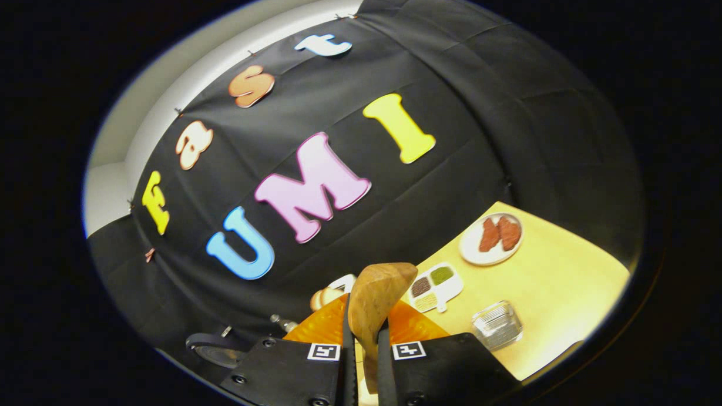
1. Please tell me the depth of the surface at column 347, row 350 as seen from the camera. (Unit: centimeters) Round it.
6 cm.
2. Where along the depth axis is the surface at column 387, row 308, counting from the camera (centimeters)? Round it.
8 cm.
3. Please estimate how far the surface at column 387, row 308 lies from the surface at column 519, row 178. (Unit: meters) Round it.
0.97 m.
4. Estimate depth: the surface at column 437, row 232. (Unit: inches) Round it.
29 in.
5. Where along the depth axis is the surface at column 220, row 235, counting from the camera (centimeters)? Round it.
63 cm.
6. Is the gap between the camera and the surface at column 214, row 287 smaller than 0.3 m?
No.
